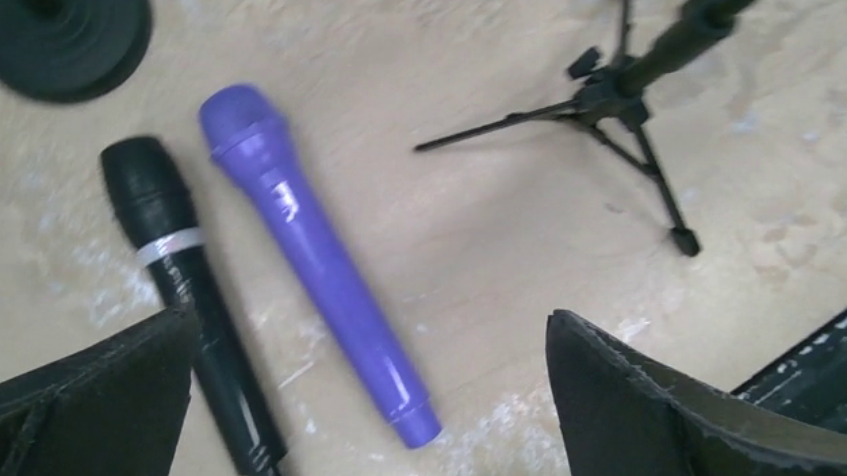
With respect to the purple microphone, does a rightward slide of the gripper in the camera image move it toward it or away from it?
=> Away from it.
Suppose the robot wants the purple microphone to leave its view as fast as possible. Should it rotate the camera right or left?
=> Right.
Pulling the stand located at (58, 10) to centre it in the picture: is the leading edge its right or left side?
=> Right.
